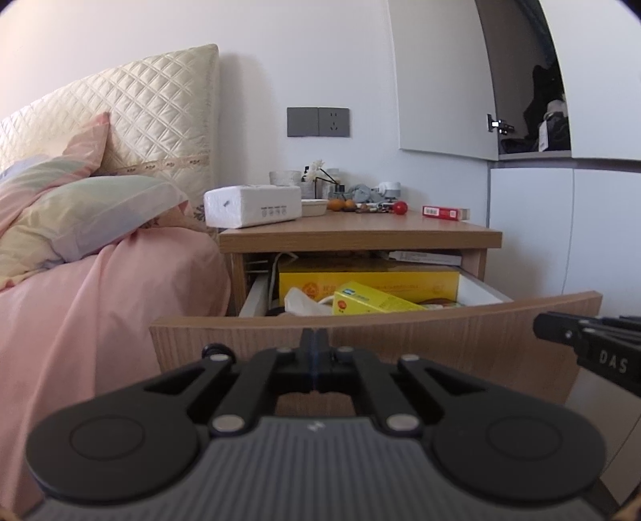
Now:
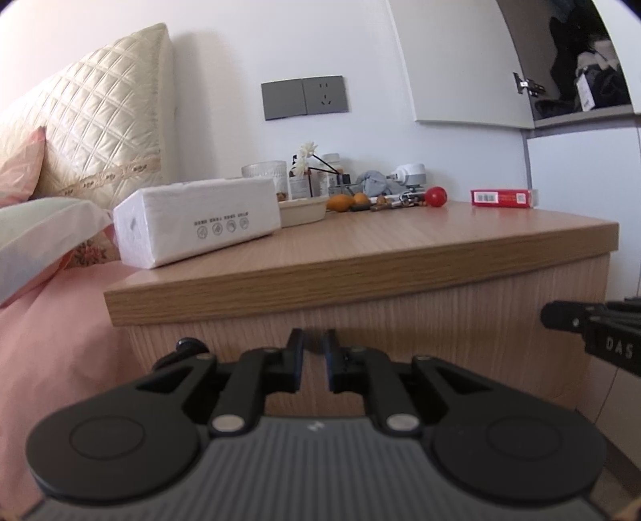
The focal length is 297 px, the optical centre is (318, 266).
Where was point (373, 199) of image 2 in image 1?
[359, 205]
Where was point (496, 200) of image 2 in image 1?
[437, 214]
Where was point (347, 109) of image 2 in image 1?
[349, 135]
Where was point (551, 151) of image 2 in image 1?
[507, 180]
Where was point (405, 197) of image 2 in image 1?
[380, 206]
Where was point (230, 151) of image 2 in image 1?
[259, 157]
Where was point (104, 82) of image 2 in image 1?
[168, 88]
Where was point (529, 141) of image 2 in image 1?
[492, 171]
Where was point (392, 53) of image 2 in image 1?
[389, 93]
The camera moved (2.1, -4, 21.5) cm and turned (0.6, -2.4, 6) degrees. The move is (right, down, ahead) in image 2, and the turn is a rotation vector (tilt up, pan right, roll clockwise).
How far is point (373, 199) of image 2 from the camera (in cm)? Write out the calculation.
Same point in image 1: (359, 205)
Lens distortion: small
With the camera's turn undone = (359, 205) rotated by (-0.6, 2.4, -6) degrees = (365, 203)
Disparity in x = 365 - 373 = -8 px, too small to triangulate
Estimated depth: about 48.0 cm
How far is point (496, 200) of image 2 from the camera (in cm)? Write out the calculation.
Same point in image 1: (437, 214)
Lens distortion: too large to triangulate
Estimated depth: about 31.9 cm
